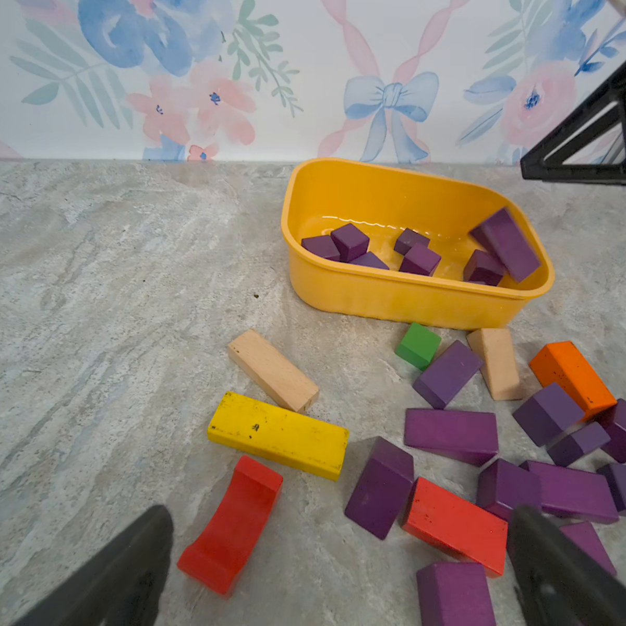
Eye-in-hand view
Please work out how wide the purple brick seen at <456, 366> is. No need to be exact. 0.03 meters
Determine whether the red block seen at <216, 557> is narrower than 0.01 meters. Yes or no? no
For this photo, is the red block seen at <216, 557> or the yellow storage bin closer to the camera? the red block
